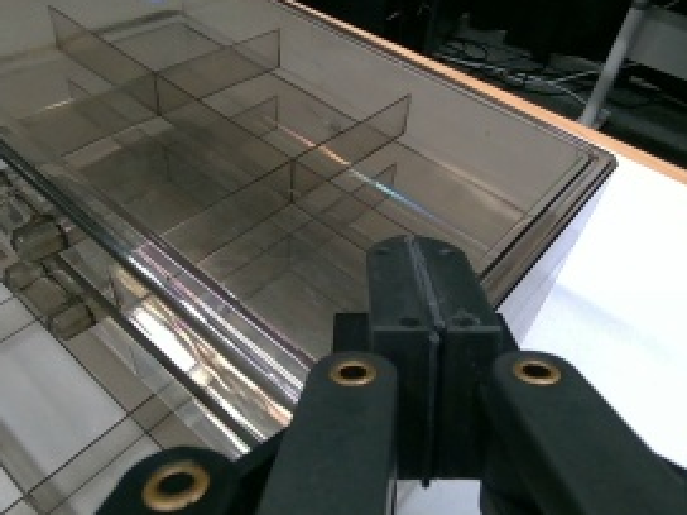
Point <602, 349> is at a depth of 24.6 centimeters.
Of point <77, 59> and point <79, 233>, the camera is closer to point <79, 233>.
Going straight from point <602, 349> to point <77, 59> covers 26.6 centimeters.
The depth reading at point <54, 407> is 20.6 centimeters.
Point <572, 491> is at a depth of 5.1 centimeters.
